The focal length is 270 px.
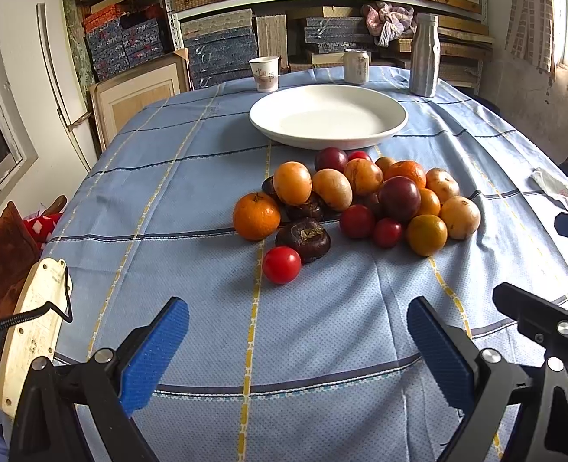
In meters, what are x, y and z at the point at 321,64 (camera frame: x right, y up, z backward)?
(0.198, 0.925, -1.272)

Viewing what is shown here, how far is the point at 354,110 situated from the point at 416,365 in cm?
43.8

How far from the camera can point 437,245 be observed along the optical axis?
204 mm

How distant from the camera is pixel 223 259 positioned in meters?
0.250

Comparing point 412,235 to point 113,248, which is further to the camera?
point 113,248

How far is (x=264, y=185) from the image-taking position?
0.966 feet

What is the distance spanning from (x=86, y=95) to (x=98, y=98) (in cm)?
12.5

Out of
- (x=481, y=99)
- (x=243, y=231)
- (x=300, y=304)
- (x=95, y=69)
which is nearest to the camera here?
(x=300, y=304)

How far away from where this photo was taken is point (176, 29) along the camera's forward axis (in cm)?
105.8

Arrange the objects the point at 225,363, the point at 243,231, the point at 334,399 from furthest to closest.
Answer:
1. the point at 243,231
2. the point at 225,363
3. the point at 334,399

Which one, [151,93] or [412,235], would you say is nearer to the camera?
[412,235]

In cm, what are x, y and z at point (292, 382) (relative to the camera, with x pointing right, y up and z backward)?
(0.5, -9.8, -15.2)

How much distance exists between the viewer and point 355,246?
0.784 feet

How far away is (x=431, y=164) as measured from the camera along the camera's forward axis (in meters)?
0.323

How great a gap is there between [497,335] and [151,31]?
1792 millimetres

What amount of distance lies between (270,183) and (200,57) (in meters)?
1.371

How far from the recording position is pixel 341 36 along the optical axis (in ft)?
3.824

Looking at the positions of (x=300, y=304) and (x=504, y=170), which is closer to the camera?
(x=300, y=304)

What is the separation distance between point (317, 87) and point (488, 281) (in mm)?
468

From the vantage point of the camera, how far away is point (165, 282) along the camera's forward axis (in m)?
0.235

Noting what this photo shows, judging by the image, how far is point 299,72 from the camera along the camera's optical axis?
681mm

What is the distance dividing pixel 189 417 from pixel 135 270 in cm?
16.6

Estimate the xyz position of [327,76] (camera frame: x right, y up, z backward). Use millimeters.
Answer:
(117, 426, -642)
